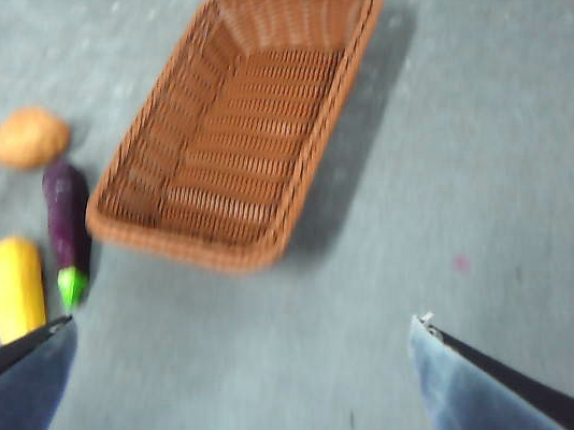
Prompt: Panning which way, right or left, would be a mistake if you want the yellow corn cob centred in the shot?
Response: Right.

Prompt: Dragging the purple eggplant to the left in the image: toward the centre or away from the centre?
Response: Away from the centre.

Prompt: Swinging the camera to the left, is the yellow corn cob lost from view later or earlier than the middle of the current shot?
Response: Later.

